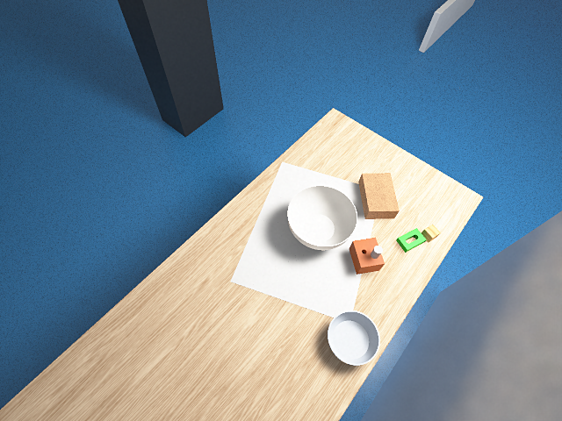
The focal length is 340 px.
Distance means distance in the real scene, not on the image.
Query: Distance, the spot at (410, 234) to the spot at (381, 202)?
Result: ~5 inches
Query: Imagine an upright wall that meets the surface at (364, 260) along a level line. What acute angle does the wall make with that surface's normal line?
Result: ~1 degree
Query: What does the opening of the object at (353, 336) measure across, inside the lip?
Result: ~5 inches
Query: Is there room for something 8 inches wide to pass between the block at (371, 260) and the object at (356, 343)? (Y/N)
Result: N
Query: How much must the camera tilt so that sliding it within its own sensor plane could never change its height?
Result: ~30 degrees
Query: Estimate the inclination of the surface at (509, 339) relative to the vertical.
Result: ~0 degrees
